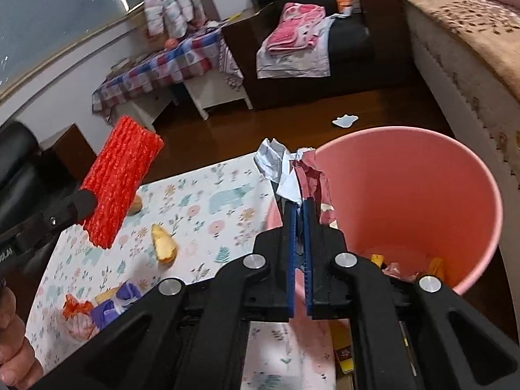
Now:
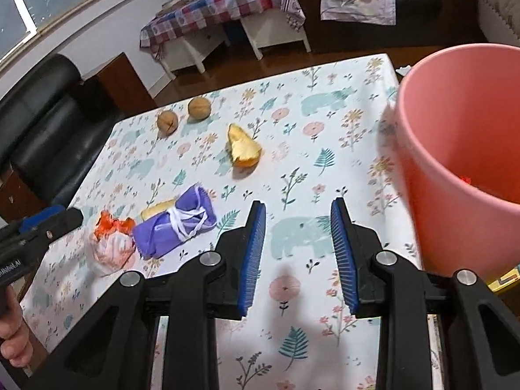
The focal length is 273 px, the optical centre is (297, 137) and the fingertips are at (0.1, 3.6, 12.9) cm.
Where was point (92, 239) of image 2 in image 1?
[62, 318]
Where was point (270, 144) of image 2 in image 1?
[184, 241]
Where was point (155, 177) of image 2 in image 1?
[104, 264]
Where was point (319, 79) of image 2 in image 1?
[224, 175]
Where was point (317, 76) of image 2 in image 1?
[223, 173]
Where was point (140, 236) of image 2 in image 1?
[96, 317]
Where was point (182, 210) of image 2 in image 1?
[121, 299]
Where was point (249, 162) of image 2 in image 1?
[166, 260]
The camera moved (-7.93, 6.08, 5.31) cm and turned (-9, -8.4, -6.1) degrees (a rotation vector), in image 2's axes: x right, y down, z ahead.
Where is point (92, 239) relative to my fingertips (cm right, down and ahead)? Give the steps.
In image 1: (62, 318)
Lens distortion: too large to triangulate
Depth by eye ≈ 21.3 cm
Right of the camera ≈ -21.7 cm
Down from the camera ≈ 10.8 cm
Offset = (right, down, depth) - fingertips = (-21.7, 10.8, 21.3) - (0.1, 3.6, 12.9) = (-21.8, 7.2, 8.4) cm
Between the fingers? no
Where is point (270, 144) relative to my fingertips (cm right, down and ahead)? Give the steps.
In image 1: (184, 241)
Lens distortion: too large to triangulate
Depth by eye ≈ 29.5 cm
Right of the camera = (x - centre x) × depth / focal length = (270 - 297) × 29.5 / 273 = -2.9 cm
Down from the camera = (y - centre y) × depth / focal length = (144 - 137) × 29.5 / 273 = 0.8 cm
Offset = (right, down, depth) - fingertips = (-2.9, 0.8, 29.5) - (0.1, 3.6, 12.9) = (-3.0, -2.8, 16.6) cm
Between the fingers? no
